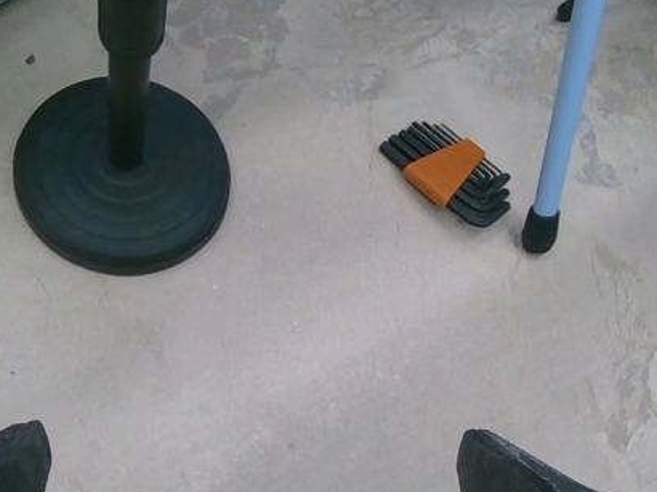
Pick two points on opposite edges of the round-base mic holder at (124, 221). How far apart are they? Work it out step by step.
Physical size ~ 10.7 cm
Edge pixels: (12, 167), (228, 188)
Size in the image = sqrt((228 - 12)**2 + (188 - 167)**2) = 217 px
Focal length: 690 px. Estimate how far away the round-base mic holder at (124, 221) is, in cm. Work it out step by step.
Distance from the camera = focal length * physical size / size in the image = 690 * 10.7 / 217 = 34.0 cm
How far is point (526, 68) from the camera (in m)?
0.455
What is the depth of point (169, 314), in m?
0.347
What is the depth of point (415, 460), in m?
0.354
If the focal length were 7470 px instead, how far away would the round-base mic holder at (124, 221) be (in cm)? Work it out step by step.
Distance from the camera = focal length * physical size / size in the image = 7470 * 10.7 / 217 = 368.3 cm
